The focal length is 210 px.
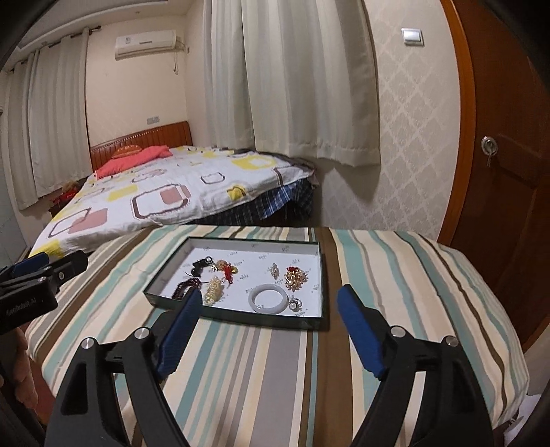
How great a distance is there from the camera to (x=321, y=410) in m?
0.189

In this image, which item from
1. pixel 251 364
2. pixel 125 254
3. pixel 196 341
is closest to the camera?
pixel 251 364

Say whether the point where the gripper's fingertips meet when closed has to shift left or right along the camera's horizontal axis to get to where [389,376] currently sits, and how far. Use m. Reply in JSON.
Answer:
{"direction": "right", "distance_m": 0.040}

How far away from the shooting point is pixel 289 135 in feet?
3.219

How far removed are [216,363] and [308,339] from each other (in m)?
0.145

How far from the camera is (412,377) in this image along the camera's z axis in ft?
0.155

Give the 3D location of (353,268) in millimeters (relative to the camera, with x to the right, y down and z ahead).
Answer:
(183, 71, 423)

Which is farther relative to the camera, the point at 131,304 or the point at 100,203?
the point at 100,203

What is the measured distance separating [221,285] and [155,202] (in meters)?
0.595

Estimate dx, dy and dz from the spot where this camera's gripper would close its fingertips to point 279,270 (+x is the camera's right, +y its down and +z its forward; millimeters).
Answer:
(22, 37, 310)

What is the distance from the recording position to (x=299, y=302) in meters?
0.358

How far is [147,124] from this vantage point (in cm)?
212.2

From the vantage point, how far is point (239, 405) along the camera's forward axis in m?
0.204

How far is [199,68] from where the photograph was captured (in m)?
1.741

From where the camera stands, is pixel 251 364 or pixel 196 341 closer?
pixel 251 364

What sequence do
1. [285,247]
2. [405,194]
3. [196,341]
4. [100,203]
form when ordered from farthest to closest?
[100,203] > [405,194] > [285,247] > [196,341]

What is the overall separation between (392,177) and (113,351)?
3.146 ft

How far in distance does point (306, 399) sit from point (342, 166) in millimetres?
971

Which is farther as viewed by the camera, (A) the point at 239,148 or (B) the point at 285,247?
(A) the point at 239,148

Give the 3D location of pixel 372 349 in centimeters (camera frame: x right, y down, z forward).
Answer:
(4.4, 4.8, 7.1)

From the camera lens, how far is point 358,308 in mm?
93

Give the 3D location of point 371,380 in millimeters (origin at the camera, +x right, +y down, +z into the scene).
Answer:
(142, 200, 214)

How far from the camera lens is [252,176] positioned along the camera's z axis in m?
0.982

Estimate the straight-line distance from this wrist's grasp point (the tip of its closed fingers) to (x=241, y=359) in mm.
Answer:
204

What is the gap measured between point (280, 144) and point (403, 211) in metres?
0.729

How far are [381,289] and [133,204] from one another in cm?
92.9

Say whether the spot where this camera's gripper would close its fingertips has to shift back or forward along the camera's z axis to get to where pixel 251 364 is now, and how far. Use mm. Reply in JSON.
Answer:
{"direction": "forward", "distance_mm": 131}
